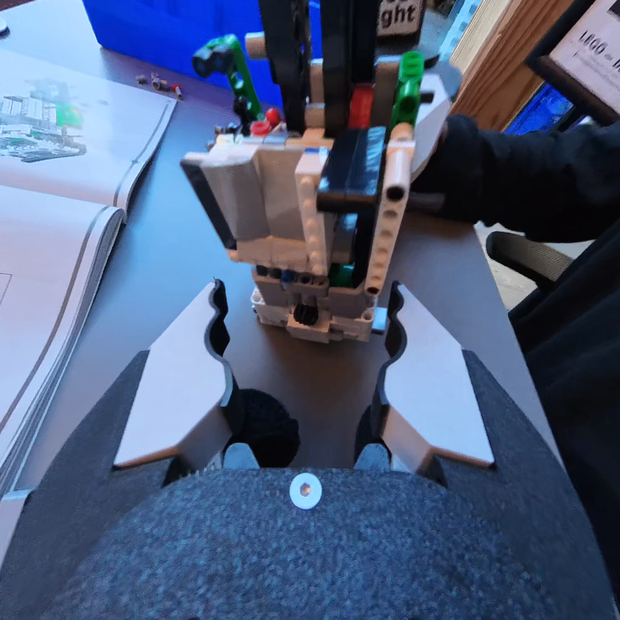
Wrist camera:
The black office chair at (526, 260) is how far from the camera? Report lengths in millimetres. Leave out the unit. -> 412
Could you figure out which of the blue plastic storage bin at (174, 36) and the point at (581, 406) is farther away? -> blue plastic storage bin at (174, 36)
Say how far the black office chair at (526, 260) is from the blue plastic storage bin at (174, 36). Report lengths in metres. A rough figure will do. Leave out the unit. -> 0.56
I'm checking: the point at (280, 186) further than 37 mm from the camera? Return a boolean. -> True
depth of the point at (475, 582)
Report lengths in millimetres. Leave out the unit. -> 40
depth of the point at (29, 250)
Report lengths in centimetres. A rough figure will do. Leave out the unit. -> 15
